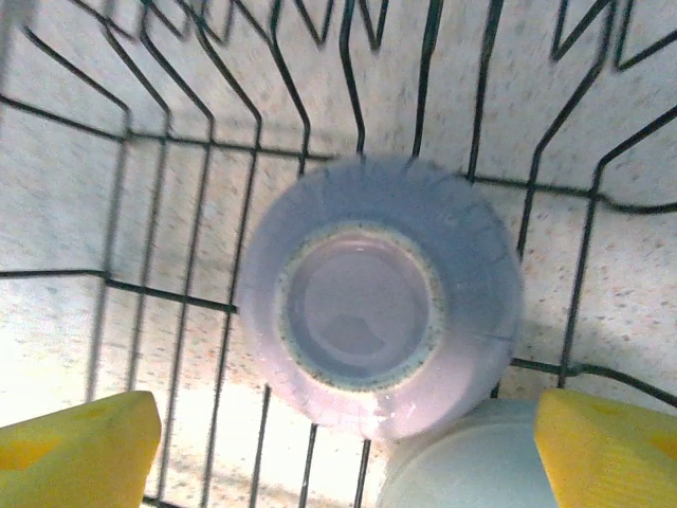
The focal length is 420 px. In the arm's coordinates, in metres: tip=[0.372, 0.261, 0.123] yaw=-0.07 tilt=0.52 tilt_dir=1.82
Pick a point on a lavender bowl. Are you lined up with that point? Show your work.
Lavender bowl: pixel (370, 307)
Spot straight below the gripper: (362, 380)
Error right in the image ≈ 0.003 m
Error up in the image ≈ 0.021 m
Image right, in the arm's axes = (cos(yaw), sin(yaw)) = (cos(-0.07), sin(-0.07)) = (0.998, -0.070)
Image up, in the arm's axes = (-sin(yaw), cos(yaw)) = (0.070, 0.998)
Move = error right × image right + error up × image up = 0.003 × (0.998, -0.070) + 0.021 × (0.070, 0.998) = (0.004, 0.021) m
Target = tip + move = (0.372, 0.261) + (0.004, 0.021) = (0.376, 0.282) m
Length of the move = √(0.004² + 0.021²) = 0.021 m
Lined up (within 0.02 m)? 0.021 ≥ 0.02, so no
